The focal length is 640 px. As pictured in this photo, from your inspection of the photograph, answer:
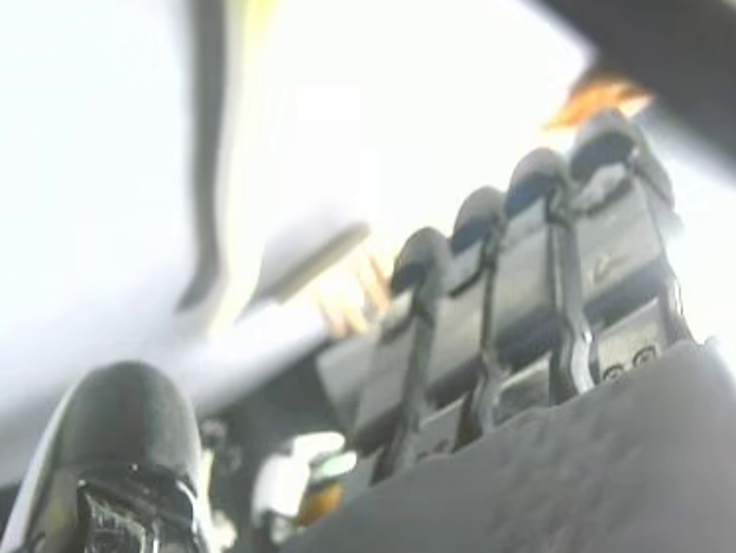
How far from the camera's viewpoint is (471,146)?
35.0 cm

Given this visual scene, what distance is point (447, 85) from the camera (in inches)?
10.77

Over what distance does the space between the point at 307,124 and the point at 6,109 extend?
10.6cm

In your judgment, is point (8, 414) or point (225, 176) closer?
point (225, 176)

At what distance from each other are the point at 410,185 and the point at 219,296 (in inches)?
5.60

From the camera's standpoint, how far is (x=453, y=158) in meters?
0.353

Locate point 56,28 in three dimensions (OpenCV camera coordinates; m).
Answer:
(-0.076, -0.060, 0.164)

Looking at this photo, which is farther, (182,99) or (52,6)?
(182,99)

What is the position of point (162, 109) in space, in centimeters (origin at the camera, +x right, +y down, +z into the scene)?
(-6.5, -5.3, 21.1)

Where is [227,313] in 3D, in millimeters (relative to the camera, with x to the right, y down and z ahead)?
(-84, 23, 386)

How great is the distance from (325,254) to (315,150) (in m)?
0.148

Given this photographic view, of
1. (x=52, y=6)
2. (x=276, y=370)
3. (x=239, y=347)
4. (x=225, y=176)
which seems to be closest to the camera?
(x=52, y=6)

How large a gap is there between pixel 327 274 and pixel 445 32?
0.216 meters

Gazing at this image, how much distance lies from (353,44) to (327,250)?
0.204 m

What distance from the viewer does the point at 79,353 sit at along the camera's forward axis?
1.304 ft

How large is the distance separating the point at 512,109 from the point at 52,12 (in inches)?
8.75

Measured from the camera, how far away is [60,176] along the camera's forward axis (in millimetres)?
222

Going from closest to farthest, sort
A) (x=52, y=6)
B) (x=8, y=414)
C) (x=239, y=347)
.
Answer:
(x=52, y=6) < (x=8, y=414) < (x=239, y=347)

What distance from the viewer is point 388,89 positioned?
25.5 centimetres

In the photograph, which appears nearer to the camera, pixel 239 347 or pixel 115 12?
pixel 115 12

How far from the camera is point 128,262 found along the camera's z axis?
0.307 metres

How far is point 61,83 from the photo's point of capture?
0.182 metres

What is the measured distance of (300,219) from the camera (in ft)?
1.126
